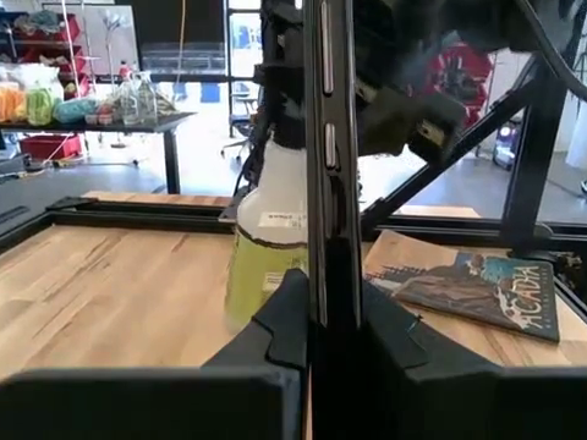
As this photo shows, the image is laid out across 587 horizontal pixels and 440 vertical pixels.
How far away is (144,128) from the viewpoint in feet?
7.006

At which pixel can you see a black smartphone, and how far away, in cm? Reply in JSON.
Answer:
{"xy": [332, 146], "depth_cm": 8.4}

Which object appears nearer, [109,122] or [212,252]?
[212,252]

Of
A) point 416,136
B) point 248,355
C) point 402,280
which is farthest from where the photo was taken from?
point 402,280

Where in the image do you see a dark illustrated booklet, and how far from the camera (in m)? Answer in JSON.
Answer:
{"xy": [483, 291], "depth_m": 0.458}

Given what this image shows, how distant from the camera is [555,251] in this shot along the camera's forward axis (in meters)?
0.570

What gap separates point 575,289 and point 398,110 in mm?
480

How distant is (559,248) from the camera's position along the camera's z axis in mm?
568

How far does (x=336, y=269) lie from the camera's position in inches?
3.18

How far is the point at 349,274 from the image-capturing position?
0.081 metres

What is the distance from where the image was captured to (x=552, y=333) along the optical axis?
0.390 m

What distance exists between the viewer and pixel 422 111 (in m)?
0.287

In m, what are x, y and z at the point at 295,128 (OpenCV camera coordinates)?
(0.001, -0.081, 0.351)

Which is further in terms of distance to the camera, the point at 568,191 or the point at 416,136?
the point at 568,191

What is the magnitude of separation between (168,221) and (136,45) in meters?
3.855

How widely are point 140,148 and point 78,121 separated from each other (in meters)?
2.597

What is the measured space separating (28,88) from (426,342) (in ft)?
8.426

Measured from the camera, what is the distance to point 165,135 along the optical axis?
7.793 ft

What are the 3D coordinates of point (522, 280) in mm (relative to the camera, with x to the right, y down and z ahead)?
(276, 73, 475)
